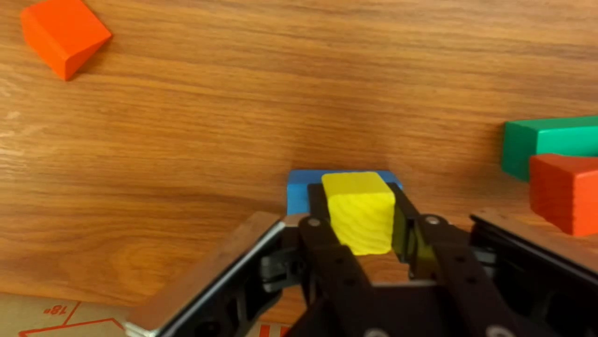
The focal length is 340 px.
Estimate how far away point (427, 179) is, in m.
0.220
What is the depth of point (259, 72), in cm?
20.3
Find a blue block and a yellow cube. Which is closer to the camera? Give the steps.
Blue block: pixel (302, 177), depth ≈ 20.1 cm
Yellow cube: pixel (360, 195), depth ≈ 14.6 cm
Depths: 14.6 < 20.1
Closer to the camera: yellow cube
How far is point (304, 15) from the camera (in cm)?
19.3
